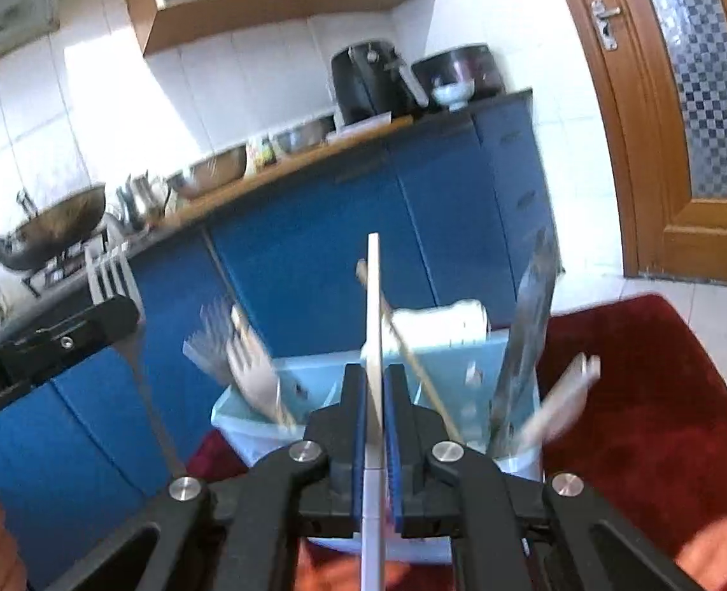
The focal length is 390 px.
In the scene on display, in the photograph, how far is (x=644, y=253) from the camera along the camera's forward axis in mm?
1215

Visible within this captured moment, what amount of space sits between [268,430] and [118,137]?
1.102 m

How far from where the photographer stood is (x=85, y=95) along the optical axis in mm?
814

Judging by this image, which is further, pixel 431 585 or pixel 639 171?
pixel 639 171

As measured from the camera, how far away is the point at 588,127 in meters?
1.148

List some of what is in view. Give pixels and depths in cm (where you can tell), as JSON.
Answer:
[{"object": "metal fork", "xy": [114, 281]}, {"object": "pale blue utensil caddy", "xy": [434, 363], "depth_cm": 21.9}, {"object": "thin wooden stick", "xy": [409, 345]}, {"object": "flat white utensil", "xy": [374, 294]}, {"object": "metal blade-like utensil", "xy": [528, 332], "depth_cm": 17.1}]

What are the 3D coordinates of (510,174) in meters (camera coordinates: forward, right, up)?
(1.221, 0.502, 0.410)

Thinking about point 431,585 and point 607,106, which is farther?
point 607,106

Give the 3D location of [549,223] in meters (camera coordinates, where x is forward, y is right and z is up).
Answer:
(1.435, 0.752, 0.284)

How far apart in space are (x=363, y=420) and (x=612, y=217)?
1548 mm

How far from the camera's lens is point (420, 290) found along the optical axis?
3.275ft

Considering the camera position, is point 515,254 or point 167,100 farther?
point 515,254

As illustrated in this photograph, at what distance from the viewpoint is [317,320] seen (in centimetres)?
81.7

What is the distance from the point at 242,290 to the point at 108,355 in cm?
27.9

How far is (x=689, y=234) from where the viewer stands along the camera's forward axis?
1.026 meters

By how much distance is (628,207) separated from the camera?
1182mm

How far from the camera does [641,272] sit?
4.132 ft

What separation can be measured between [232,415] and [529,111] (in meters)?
1.482
